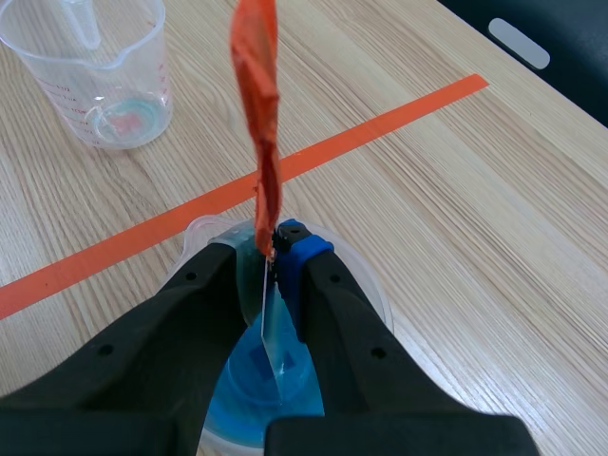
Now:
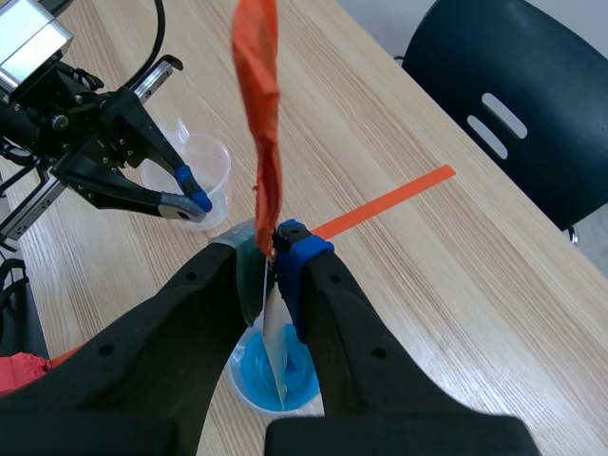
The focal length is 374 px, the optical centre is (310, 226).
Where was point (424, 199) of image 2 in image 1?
[454, 113]
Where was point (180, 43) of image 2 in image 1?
out of view
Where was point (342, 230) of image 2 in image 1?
[346, 150]
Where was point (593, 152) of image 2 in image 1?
out of view
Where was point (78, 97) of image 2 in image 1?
out of view
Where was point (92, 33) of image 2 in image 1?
out of view
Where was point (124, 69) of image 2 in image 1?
out of view
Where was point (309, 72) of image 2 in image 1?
out of view
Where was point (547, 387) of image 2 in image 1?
out of view
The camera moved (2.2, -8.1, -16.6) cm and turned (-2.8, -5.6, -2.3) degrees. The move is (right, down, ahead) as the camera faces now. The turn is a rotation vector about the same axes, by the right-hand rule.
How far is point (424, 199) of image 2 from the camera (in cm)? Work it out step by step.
Same point in image 1: (454, 113)
Lens distortion: small
Without the rotation = (454, 113) rotated by (2.8, 5.6, 2.3) degrees = (506, 94)
Parallax in y = 94 - 199 = -105 px
Pixels from centre = 94 - 226 = -132 px
Depth = (focal length · move down - pixels from centre · move ahead) / parallax = (374 · (-8.1) - (-132) · (-16.6)) / (-105) = (-3029.4 - 2191.2) / (-105) = -5220.6 / (-105) = 49.7 cm
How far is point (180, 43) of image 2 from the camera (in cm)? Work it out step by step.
Same point in image 1: out of view, so can't triangulate
Estimated depth ≈ 60.2 cm
